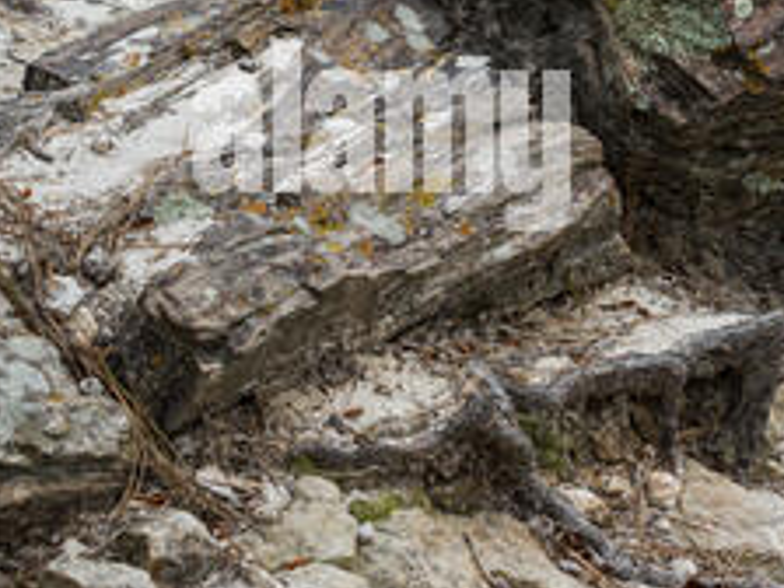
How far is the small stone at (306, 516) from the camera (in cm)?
421.1
